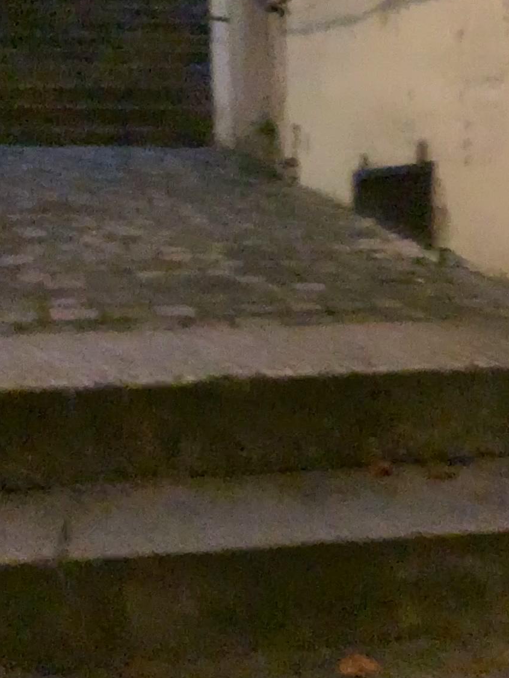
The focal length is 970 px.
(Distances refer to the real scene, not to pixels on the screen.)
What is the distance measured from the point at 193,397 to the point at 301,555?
1.15 ft

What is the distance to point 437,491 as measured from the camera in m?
1.42

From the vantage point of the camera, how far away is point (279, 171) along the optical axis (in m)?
4.36

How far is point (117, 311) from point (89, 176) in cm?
246

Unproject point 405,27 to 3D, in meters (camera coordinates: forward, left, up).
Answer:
(2.85, -0.45, 0.92)

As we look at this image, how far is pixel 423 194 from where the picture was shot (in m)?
2.78

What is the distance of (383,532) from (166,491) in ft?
1.10

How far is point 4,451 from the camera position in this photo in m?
1.49

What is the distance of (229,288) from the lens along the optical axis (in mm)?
2151

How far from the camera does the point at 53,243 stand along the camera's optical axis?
107 inches

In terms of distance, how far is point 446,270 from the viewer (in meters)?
2.42

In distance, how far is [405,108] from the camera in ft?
9.43

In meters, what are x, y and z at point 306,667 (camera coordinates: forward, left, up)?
(1.24, -0.07, -0.42)

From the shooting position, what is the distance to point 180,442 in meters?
1.52

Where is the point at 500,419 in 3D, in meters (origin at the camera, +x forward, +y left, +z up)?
(1.61, -0.41, -0.14)

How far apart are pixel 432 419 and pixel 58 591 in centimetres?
67
